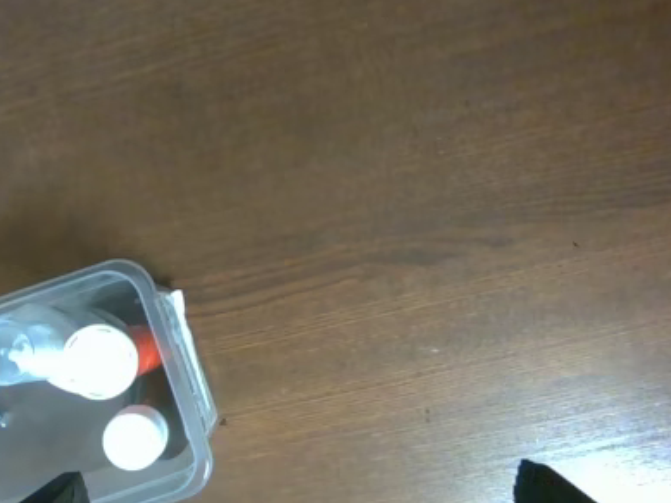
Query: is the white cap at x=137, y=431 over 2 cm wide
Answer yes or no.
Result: Yes.
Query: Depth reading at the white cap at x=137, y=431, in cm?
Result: Roughly 28.0 cm.
